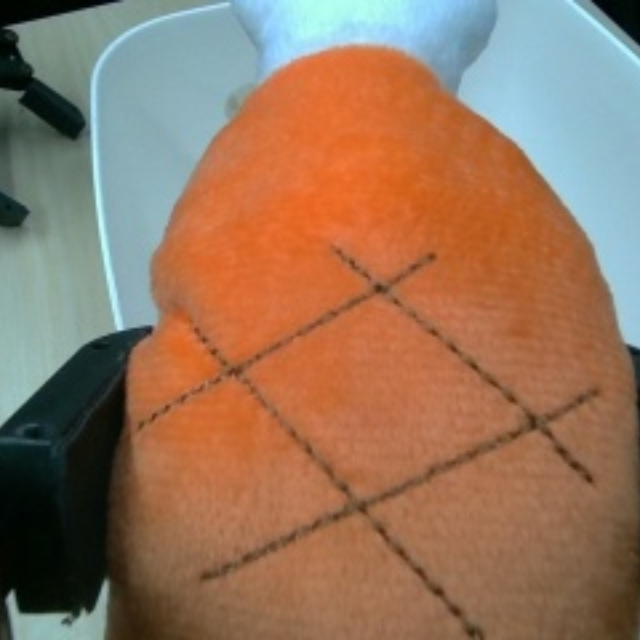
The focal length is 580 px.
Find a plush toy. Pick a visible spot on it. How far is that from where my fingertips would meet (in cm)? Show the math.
Where the fingertips would meet: pixel (343, 353), depth ≈ 11.2 cm
Plush toy: pixel (374, 486), depth ≈ 6.0 cm
Ahead = object depth - fingertip depth = 6.0 - 11.2 = -5.2 cm
Right of the fingertips ≈ -0.1 cm
Down from the fingertips ≈ 1.1 cm
Straight-line distance = √(ahead² + right² + down²) = √((-5.2)² + (-0.1)² + 1.1²) = 5.3 cm
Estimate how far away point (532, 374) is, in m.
0.06
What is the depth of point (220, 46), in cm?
24.3
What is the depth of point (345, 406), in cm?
6.2
